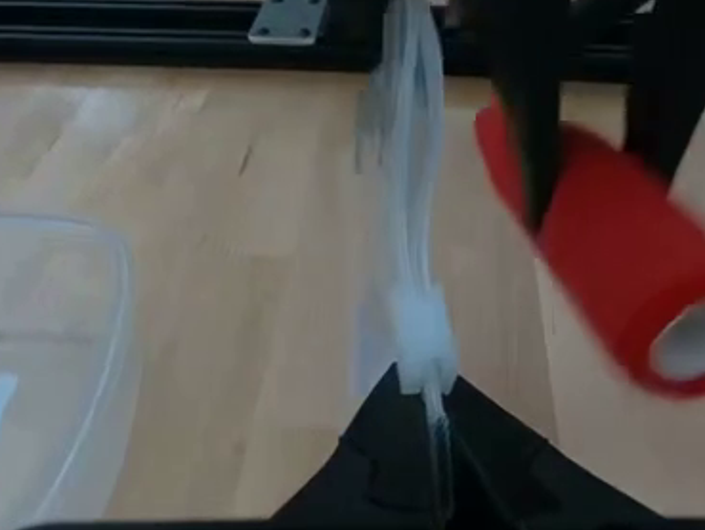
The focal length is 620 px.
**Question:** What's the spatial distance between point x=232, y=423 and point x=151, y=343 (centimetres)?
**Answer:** 6.2 centimetres

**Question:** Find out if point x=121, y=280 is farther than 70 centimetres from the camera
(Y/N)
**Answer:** N

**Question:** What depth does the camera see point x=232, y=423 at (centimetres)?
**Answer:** 26.4 centimetres

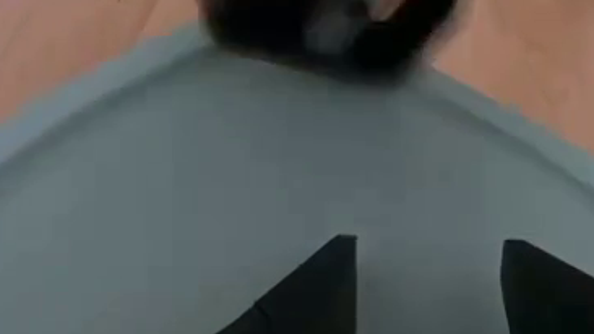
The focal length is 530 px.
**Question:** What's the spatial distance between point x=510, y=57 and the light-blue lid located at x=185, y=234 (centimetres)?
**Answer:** 20.8 centimetres

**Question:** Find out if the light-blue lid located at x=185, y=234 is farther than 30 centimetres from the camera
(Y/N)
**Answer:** N

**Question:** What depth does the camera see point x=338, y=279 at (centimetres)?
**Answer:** 8.5 centimetres

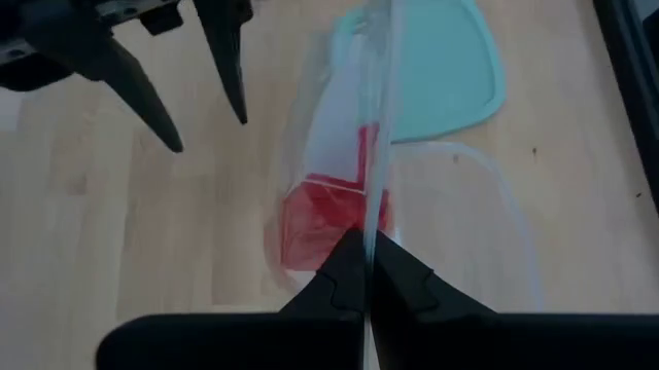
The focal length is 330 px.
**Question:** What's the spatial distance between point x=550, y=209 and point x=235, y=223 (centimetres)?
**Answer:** 28.6 centimetres

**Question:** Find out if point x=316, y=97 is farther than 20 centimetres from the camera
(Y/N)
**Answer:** Y

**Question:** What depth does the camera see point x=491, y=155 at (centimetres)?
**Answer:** 31.2 centimetres

